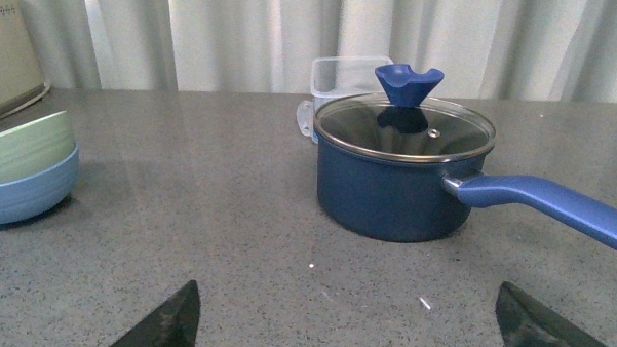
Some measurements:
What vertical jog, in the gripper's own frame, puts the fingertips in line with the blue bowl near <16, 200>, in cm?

down by 11.3 centimetres

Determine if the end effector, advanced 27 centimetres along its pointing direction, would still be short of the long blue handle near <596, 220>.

no

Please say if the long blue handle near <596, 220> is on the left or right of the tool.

right

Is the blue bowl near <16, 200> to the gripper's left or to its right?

left

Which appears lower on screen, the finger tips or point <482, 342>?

point <482, 342>

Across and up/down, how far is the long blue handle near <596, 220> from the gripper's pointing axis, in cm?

right by 16.4 centimetres, down by 6.1 centimetres

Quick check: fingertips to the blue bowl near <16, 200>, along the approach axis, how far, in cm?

approximately 23.9 centimetres

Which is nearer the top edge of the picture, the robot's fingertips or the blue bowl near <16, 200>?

the blue bowl near <16, 200>

